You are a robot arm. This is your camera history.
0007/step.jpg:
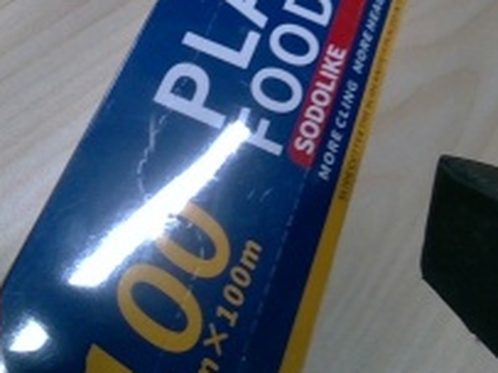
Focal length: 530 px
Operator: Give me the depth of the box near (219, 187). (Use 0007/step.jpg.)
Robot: ~9.4 centimetres
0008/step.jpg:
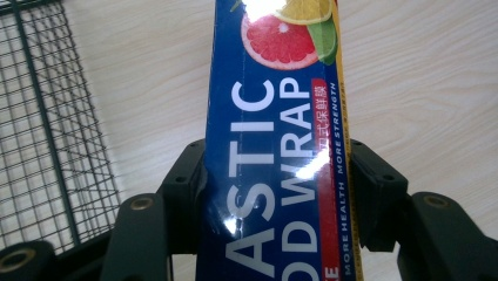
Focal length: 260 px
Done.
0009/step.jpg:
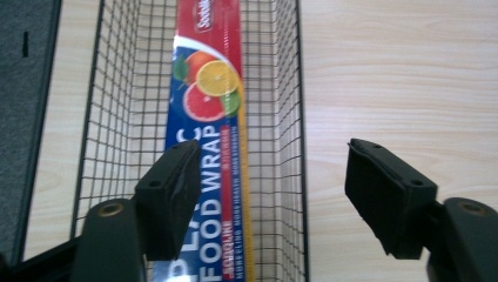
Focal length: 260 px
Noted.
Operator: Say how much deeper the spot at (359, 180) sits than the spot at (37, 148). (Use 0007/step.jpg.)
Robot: ~3.4 centimetres
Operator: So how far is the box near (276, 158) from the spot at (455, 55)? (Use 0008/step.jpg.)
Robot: ~29.2 centimetres
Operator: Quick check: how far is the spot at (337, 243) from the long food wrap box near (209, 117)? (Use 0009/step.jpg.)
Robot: ~17.9 centimetres
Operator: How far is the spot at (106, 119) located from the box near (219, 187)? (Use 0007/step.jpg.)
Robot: ~2.3 centimetres
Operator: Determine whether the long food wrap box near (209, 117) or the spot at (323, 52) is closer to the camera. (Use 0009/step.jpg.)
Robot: the long food wrap box near (209, 117)
